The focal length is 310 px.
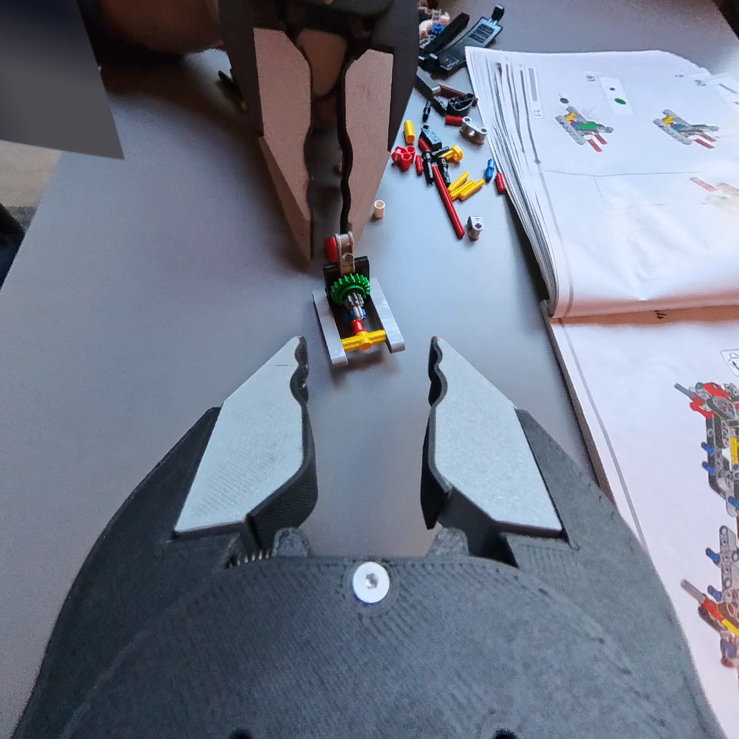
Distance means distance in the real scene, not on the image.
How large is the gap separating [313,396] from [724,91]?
41.9 cm

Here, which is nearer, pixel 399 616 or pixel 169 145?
pixel 399 616

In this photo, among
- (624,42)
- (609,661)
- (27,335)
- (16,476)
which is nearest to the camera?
(609,661)

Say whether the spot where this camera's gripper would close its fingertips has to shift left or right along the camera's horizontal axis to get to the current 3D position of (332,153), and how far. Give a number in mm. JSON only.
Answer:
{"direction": "left", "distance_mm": 27}

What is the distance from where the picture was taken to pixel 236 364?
17.6cm

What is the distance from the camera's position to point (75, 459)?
15.6 centimetres

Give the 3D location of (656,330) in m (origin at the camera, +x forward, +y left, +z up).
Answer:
(0.186, -0.172, 0.023)

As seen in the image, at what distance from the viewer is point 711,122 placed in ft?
0.792

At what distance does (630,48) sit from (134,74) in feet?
1.449

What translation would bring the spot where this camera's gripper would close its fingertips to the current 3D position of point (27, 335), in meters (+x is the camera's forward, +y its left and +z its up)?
(0.024, 0.195, 0.005)

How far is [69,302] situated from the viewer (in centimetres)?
18.5

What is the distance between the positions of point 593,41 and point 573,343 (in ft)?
1.064

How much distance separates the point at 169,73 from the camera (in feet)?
0.844

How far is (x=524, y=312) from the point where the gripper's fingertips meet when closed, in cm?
10.7

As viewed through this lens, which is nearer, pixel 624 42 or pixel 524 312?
pixel 524 312

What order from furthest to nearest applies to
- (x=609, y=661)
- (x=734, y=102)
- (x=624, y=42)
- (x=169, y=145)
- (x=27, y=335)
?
(x=624, y=42), (x=734, y=102), (x=169, y=145), (x=27, y=335), (x=609, y=661)

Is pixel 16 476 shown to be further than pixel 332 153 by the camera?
No

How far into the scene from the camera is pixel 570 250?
18.9 centimetres

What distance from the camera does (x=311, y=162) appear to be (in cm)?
23.0

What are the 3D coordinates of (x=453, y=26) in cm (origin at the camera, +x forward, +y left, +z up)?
(27.8, -7.6, 30.7)

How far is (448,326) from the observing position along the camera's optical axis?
188 millimetres

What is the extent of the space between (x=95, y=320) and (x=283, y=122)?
0.154 metres

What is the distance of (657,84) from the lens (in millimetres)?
266

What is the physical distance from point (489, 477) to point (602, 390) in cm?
14.5

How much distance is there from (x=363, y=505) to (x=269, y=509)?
0.322 feet

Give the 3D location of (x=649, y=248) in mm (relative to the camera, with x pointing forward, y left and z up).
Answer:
(190, -172, 74)

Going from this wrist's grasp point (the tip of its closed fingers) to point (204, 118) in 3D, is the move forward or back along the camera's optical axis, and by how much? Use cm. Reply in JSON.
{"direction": "forward", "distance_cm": 8.9}
